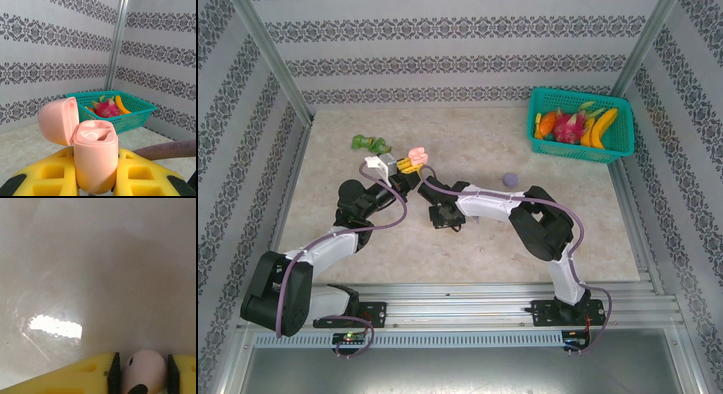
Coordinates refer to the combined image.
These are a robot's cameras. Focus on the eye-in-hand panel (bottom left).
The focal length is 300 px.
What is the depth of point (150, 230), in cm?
8.5
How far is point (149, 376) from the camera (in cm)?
8.7
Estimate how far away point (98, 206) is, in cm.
8.6
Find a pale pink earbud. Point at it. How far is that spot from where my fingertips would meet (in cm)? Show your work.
Where the fingertips would meet: at (144, 366), depth ≈ 9.3 cm
Pale pink earbud: at (141, 376), depth ≈ 8.6 cm
Ahead = object depth − fingertip depth = 8.6 − 9.3 = -0.7 cm
Right of the fingertips ≈ -0.1 cm
Down from the fingertips ≈ 0.0 cm
Straight-line distance = √(ahead² + right² + down²) = √((-0.7)² + (-0.1)² + 0.0²) = 0.7 cm
